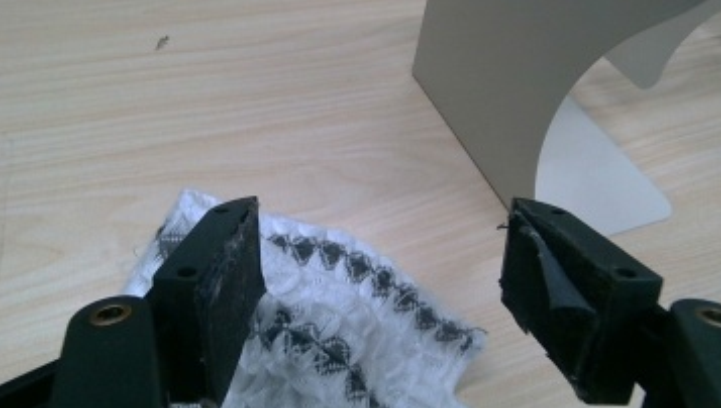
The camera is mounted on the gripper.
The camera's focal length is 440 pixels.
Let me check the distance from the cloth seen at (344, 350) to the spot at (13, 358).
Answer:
I'd say 12.2 cm.
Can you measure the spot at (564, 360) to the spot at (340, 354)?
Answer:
6.2 cm or so.
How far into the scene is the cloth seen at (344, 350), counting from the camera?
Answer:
It's roughly 12.3 cm from the lens.
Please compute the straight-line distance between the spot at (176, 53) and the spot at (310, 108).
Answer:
They're about 9.6 cm apart.
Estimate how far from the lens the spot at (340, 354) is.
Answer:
Looks like 12.2 cm.
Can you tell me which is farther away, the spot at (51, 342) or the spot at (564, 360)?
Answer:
The spot at (51, 342) is farther.
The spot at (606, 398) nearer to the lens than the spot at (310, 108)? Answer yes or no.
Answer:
Yes
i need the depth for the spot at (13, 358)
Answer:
The spot at (13, 358) sits about 15.0 cm away.
